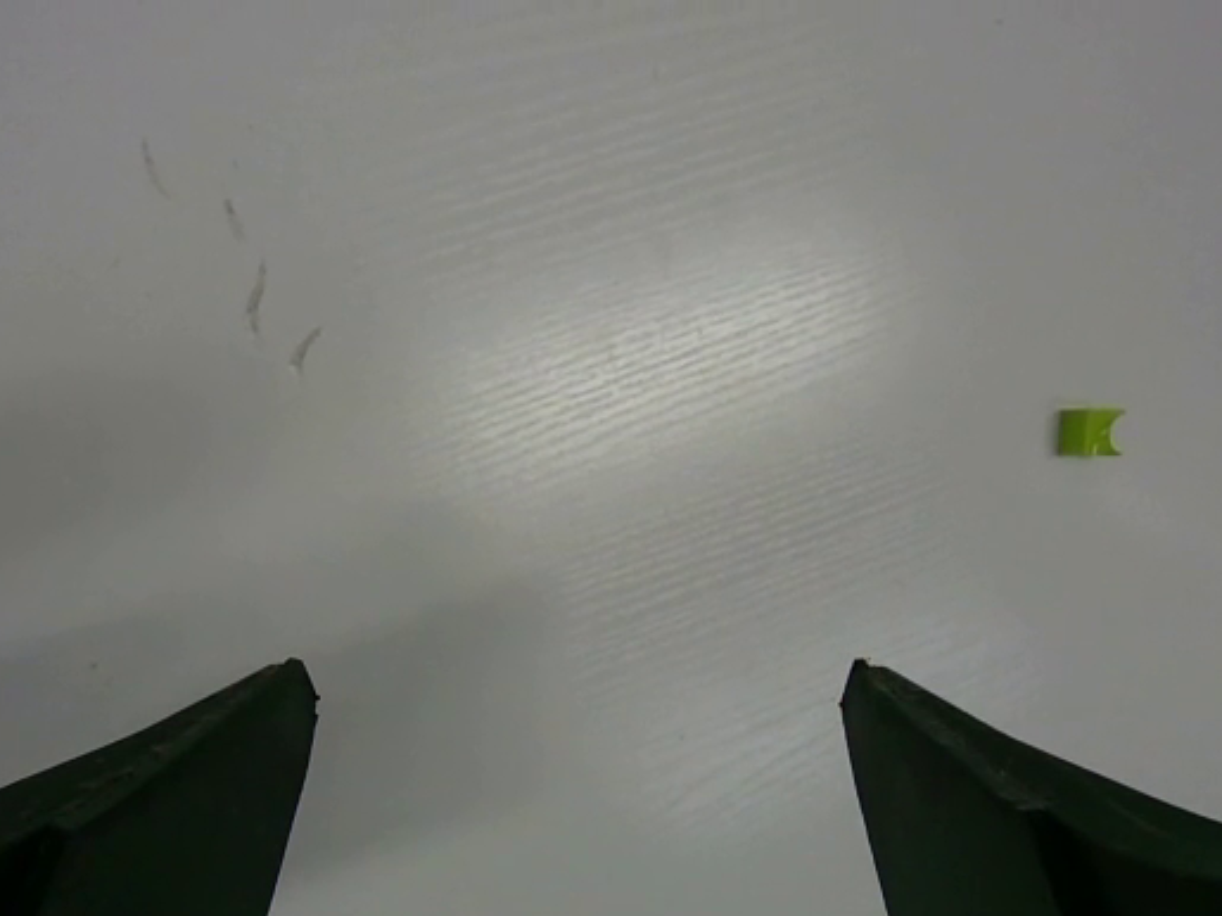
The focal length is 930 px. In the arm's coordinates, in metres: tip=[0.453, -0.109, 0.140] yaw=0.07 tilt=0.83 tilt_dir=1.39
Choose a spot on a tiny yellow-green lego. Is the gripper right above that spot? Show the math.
Tiny yellow-green lego: pixel (1085, 437)
Going straight down, the gripper lands at: (478, 604)
Offset right in the image ≈ 0.204 m
Offset up in the image ≈ 0.051 m
Image right, in the arm's axes = (cos(yaw), sin(yaw)) = (cos(0.07), sin(0.07)) = (0.998, 0.070)
Image up, in the arm's axes = (-sin(yaw), cos(yaw)) = (-0.070, 0.998)
Move = offset right × image right + offset up × image up = 0.204 × (0.998, 0.070) + 0.051 × (-0.070, 0.998) = (0.200, 0.065) m
New position = tip + move = (0.453, -0.109) + (0.200, 0.065) = (0.653, -0.044) m
Length of the move = √(0.200² + 0.065²) = 0.210 m
Lined up (within 0.02 m)? 0.210 ≥ 0.02, so no
